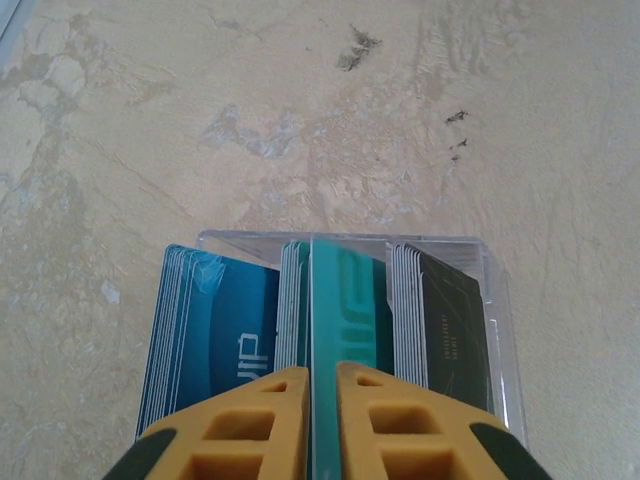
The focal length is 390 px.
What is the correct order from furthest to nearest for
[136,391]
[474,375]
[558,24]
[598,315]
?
[558,24], [136,391], [598,315], [474,375]

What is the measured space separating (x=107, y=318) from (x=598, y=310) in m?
0.235

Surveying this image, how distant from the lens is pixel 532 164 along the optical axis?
190mm

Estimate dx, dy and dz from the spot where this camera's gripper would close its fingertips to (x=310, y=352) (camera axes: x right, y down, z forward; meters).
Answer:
(-0.002, 0.001, 0.025)

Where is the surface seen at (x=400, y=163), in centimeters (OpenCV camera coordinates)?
(4.4, -3.9, 20.4)

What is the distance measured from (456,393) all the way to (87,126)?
26.6 centimetres

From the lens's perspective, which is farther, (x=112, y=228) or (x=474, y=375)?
(x=112, y=228)

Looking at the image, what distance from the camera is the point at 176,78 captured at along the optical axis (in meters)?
0.254

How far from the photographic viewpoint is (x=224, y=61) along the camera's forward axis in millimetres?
251

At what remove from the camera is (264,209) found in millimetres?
209

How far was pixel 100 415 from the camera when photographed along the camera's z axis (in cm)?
18.9

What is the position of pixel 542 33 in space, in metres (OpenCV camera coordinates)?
(0.126, -0.113, 0.214)

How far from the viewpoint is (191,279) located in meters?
0.121

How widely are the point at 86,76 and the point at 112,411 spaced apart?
0.224 m

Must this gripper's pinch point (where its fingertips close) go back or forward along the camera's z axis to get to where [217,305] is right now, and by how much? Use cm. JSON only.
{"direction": "forward", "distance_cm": 2.9}

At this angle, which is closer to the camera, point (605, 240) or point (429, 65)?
point (605, 240)

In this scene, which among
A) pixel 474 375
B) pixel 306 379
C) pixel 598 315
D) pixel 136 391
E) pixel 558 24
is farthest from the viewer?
pixel 558 24

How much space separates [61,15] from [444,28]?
288 mm

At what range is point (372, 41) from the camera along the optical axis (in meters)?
0.234

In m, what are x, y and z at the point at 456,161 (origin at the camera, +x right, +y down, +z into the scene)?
(0.072, -0.039, 0.198)

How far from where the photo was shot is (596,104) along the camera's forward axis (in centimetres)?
19.4

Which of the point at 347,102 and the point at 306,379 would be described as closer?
the point at 306,379

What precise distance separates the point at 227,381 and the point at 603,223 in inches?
6.87

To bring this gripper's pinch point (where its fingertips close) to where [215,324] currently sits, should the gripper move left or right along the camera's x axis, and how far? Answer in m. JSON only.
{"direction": "left", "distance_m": 0.032}

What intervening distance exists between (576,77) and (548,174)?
6.0 cm

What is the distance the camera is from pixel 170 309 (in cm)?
11.7

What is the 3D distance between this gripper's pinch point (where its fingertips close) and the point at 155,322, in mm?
55
